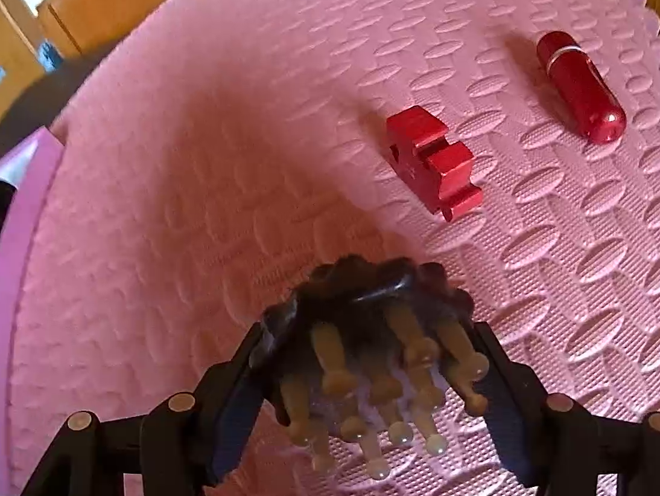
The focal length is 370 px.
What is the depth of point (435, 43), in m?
0.21
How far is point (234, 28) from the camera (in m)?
0.28
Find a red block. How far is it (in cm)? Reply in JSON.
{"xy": [431, 162], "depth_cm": 12.7}
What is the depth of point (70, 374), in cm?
14.3
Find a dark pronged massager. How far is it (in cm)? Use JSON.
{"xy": [370, 340], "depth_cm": 8.1}
